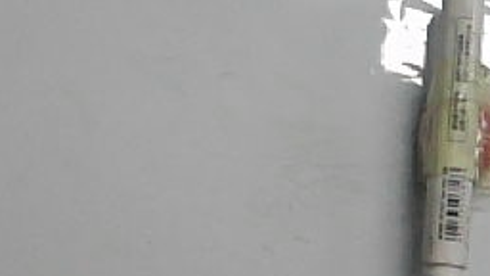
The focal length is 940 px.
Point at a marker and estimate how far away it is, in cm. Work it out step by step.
Location: (452, 41)
Opposite edges: (422, 147), (478, 149)
Size in pixels = sqrt((478 - 422)**2 + (149 - 147)**2) = 56 px
Physical size ~ 1.8 cm
Depth = focal length * physical size / size in pixels = 940 * 1.8 / 56 = 30.2 cm
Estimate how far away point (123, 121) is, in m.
0.321
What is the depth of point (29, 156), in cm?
31.4
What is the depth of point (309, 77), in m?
0.333
